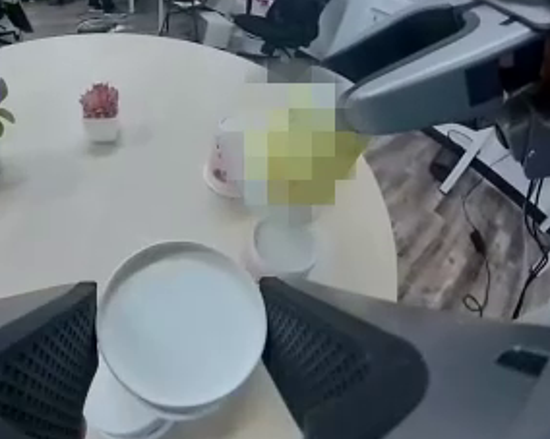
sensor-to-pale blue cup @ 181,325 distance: 8.8cm
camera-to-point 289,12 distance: 192.0cm
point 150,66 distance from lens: 51.6cm
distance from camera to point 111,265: 25.8cm
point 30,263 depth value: 22.6cm
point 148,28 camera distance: 243.5cm
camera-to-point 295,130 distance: 15.5cm
